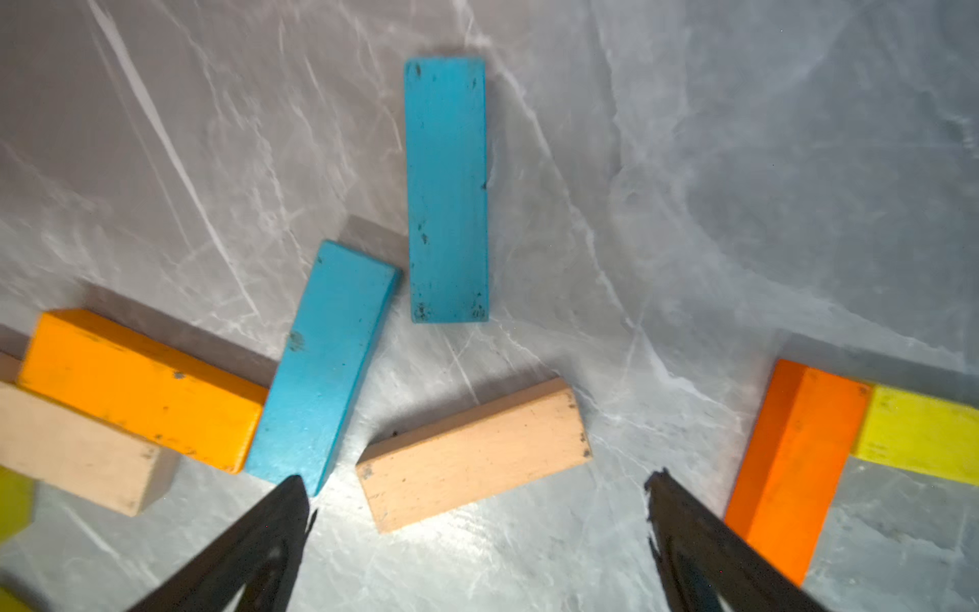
jaw tips to the tan block at (474, 455) forward along the gripper's axis:
0.03 meters
